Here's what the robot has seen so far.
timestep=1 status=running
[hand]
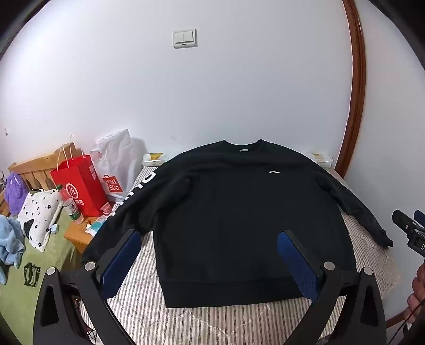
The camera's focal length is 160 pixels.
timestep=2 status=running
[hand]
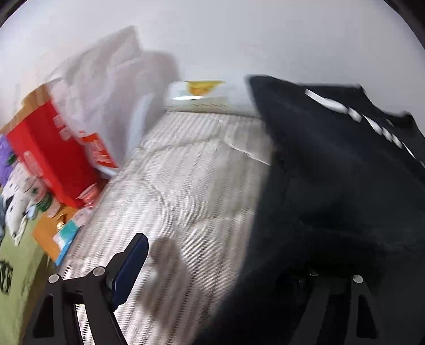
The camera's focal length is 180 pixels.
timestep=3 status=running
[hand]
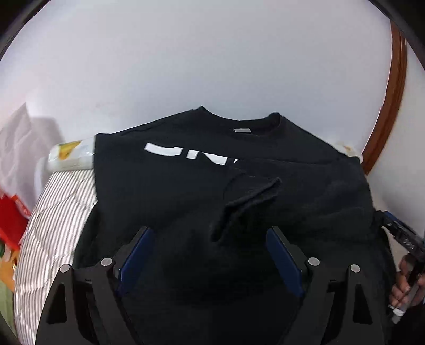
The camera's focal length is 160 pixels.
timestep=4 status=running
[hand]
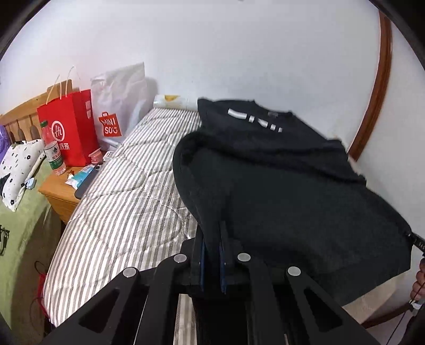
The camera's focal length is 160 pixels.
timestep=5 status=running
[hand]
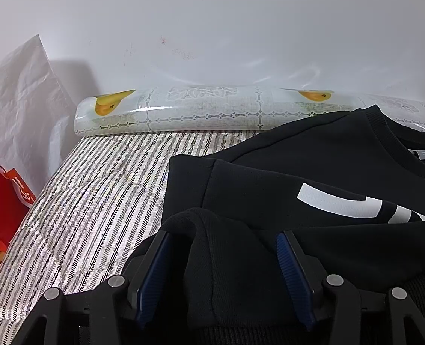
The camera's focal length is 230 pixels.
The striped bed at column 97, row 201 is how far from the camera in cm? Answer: 19.6
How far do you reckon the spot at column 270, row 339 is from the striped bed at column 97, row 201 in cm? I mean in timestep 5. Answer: 18.4
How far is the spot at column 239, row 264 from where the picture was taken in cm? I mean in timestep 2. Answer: 11.0
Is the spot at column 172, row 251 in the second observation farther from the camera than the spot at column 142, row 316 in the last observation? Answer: yes
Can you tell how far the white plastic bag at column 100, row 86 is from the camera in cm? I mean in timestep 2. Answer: 21.8
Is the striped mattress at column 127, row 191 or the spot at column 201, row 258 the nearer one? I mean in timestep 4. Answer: spot at column 201, row 258
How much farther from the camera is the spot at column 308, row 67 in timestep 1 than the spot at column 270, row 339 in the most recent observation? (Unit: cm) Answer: 39.8
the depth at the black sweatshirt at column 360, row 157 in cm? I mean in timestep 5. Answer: 17.9
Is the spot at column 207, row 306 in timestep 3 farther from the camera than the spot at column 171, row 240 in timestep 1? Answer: no
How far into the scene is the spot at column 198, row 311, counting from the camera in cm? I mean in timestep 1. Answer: 23.9
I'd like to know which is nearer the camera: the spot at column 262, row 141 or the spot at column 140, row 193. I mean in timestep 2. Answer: spot at column 140, row 193
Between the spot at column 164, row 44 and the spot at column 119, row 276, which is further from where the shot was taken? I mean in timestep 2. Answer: spot at column 164, row 44
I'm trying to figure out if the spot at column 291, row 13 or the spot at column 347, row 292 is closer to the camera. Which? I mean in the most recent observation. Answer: spot at column 347, row 292
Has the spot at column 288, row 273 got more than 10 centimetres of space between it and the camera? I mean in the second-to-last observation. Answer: no
